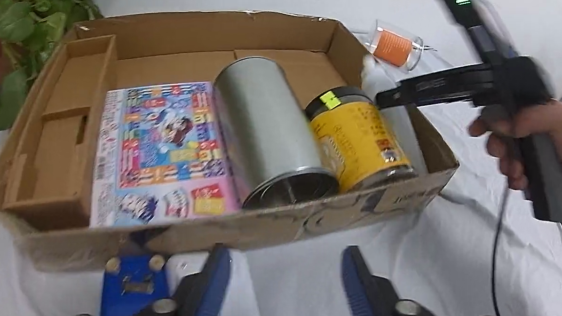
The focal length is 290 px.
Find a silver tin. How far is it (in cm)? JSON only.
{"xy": [274, 131], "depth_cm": 24.6}
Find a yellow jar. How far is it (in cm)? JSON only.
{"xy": [359, 141], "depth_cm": 25.4}
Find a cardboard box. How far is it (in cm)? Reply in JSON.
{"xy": [236, 230], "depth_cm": 21.6}
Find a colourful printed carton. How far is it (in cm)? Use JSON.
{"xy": [161, 150], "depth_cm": 26.0}
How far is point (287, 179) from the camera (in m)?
0.24
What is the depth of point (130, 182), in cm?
23.1
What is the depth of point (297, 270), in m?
0.25
